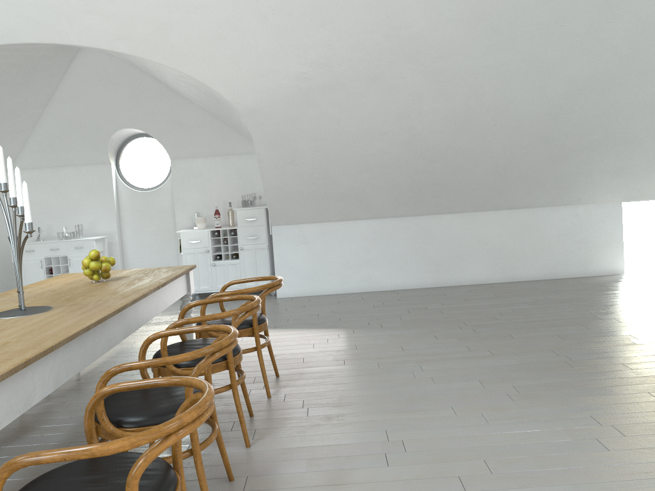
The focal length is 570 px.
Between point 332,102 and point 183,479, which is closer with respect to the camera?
point 183,479

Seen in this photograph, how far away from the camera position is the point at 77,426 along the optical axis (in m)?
3.34

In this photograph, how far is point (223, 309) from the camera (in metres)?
4.03

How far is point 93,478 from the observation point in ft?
5.41

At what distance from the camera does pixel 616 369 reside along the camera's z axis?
12.1ft

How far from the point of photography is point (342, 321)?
18.4ft

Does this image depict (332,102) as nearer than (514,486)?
No

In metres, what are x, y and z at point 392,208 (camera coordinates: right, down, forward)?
(0.79, -0.25, 6.88)

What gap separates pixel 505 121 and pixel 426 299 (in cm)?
210

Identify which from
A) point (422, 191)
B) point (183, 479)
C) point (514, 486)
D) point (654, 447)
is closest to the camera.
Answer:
point (183, 479)

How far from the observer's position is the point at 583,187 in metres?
6.76

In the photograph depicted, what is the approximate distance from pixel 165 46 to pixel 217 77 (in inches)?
20.3

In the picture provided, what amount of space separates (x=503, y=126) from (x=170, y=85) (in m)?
3.66

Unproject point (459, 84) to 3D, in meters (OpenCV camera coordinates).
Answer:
(1.22, -1.33, 5.26)

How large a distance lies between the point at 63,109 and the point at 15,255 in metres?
4.86

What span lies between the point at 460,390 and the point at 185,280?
6.73 feet

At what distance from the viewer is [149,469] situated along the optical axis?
5.51 feet

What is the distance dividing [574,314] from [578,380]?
1827 millimetres

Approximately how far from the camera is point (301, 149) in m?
5.88

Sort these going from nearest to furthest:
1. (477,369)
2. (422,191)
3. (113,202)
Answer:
(477,369), (422,191), (113,202)

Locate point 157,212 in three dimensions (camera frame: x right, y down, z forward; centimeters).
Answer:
(-236, -22, 788)

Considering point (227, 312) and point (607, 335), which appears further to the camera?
point (607, 335)

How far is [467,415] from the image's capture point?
3120mm
